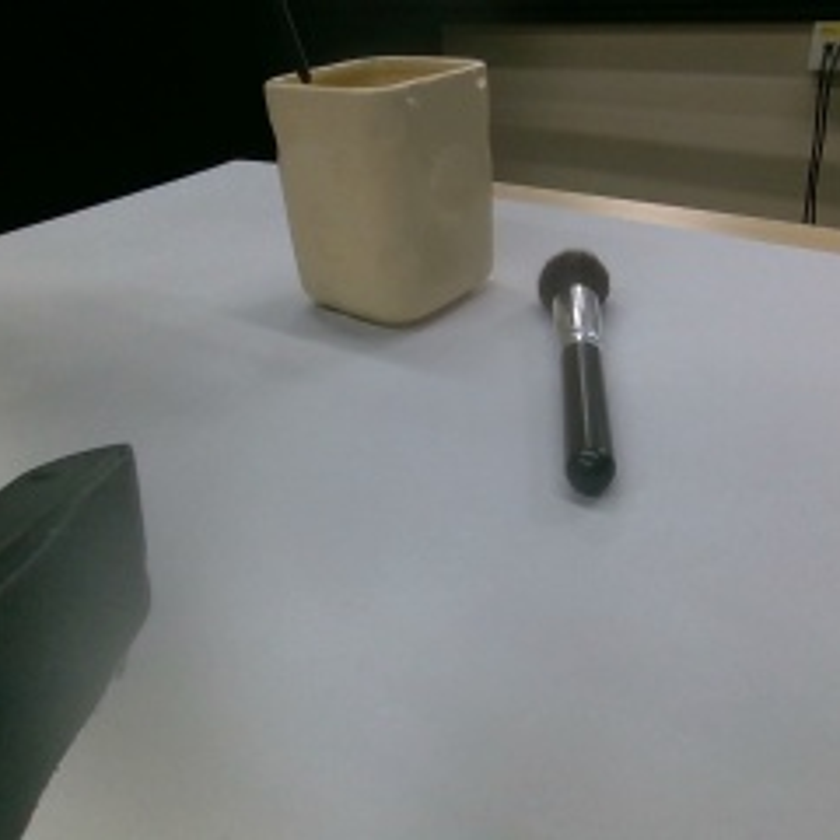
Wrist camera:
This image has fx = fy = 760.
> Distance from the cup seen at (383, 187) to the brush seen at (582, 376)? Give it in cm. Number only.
12.0
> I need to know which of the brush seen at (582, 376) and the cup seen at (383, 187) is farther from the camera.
cup
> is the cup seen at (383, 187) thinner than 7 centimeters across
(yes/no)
No
